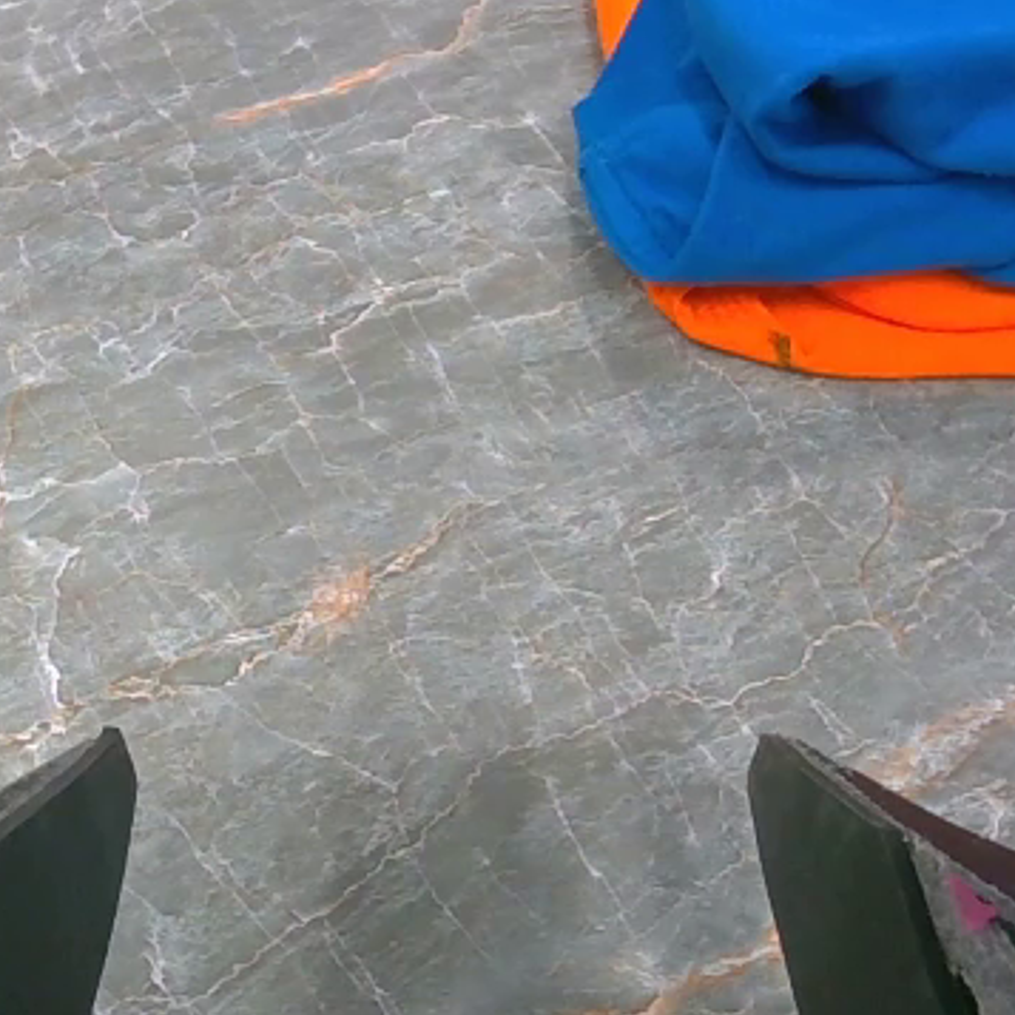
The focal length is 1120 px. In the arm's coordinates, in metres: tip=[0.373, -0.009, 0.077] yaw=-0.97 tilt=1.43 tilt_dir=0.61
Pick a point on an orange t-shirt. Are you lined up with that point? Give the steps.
Orange t-shirt: pixel (931, 325)
Where the gripper would land, going straight down: (453, 916)
Error right in the picture ≈ 0.113 m
Error up in the picture ≈ 0.133 m
Picture right, in the arm's axes = (cos(yaw), sin(yaw)) = (cos(-0.97), sin(-0.97)) = (0.565, -0.825)
Picture up, in the arm's axes = (-sin(yaw), cos(yaw)) = (0.825, 0.565)
Move = error right × picture right + error up × picture up = 0.113 × (0.565, -0.825) + 0.133 × (0.825, 0.565) = (0.174, -0.018) m
Goal = tip + move = (0.373, -0.009) + (0.174, -0.018) = (0.547, -0.027) m
Length of the move = √(0.174² + (-0.018)²) = 0.175 m
Lined up (within 0.02 m)? 0.175 ≥ 0.02, so no
